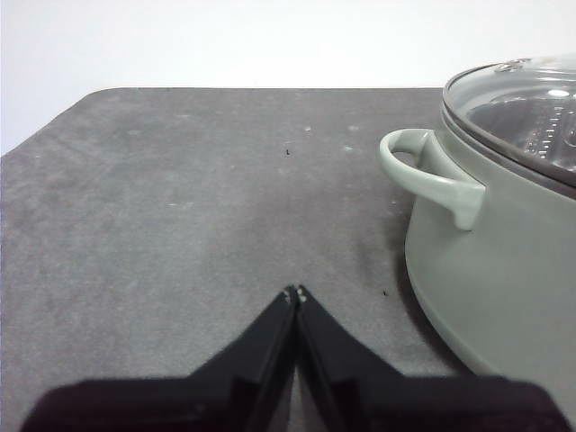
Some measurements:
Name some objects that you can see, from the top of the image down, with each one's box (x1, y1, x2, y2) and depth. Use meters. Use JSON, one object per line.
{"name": "glass lid", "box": [444, 53, 576, 187], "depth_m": 0.293}
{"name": "light green pot", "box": [380, 120, 576, 423], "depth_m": 0.191}

